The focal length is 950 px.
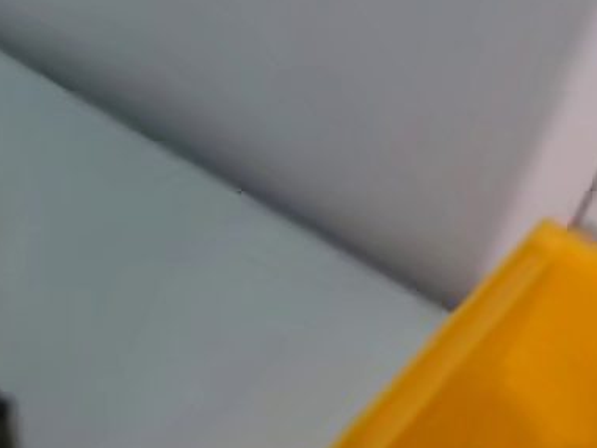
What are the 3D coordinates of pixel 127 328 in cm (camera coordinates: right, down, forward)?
(-7.2, 4.4, 39.5)

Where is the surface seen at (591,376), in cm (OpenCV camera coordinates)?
(10.1, 5.3, 33.1)

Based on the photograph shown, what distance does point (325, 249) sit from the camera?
1.452 ft

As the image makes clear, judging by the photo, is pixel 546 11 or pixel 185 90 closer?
pixel 546 11

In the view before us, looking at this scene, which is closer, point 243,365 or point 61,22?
point 243,365

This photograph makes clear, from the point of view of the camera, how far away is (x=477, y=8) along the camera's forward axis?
0.349m

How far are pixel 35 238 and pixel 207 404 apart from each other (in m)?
0.115

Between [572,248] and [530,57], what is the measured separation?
0.247ft

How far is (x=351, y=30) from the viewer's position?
0.390m

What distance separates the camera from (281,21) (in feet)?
1.344

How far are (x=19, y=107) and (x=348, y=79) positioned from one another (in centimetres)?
18.1

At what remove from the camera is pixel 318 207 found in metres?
0.449

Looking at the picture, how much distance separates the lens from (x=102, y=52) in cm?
48.4

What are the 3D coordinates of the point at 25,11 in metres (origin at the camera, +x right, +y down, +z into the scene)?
(-0.144, -0.112, 0.502)

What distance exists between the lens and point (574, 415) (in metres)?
0.344

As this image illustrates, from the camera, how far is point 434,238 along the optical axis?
41.7cm

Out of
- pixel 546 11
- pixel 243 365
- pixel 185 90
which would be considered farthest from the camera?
pixel 185 90

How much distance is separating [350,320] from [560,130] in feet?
0.400

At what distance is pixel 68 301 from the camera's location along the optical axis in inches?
15.74

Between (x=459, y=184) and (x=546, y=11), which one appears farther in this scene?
(x=459, y=184)

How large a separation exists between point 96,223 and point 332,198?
0.110 meters

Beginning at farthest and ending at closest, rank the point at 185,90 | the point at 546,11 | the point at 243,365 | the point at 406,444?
the point at 185,90
the point at 243,365
the point at 546,11
the point at 406,444

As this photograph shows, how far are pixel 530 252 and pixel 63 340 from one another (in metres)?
0.190
